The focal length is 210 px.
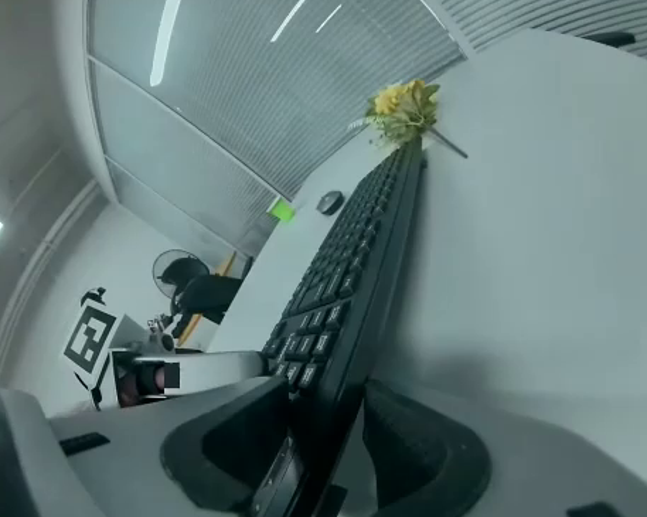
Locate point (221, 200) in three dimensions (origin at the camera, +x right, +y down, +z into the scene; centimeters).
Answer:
(-74.6, -43.4, 147.6)

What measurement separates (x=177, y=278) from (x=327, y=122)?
0.867 metres

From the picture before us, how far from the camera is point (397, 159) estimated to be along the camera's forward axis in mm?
243

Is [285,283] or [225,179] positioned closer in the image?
[285,283]

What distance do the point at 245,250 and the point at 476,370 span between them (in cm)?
212.1

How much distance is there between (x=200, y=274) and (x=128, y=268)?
2.450 meters

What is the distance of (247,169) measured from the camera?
113.1cm

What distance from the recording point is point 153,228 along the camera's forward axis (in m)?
2.404

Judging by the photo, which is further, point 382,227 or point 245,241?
point 245,241

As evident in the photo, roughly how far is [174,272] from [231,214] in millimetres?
937

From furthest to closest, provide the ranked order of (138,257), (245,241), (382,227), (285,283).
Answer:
1. (138,257)
2. (245,241)
3. (285,283)
4. (382,227)

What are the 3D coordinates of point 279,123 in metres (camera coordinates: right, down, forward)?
(-0.192, -0.595, 0.861)

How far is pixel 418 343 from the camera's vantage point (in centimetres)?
13.8

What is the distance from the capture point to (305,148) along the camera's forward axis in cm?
93.1

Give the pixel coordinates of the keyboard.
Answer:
(358, 254)

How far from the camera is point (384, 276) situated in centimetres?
12.4

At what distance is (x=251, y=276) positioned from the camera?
665 mm

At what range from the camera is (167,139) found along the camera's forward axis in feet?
3.587
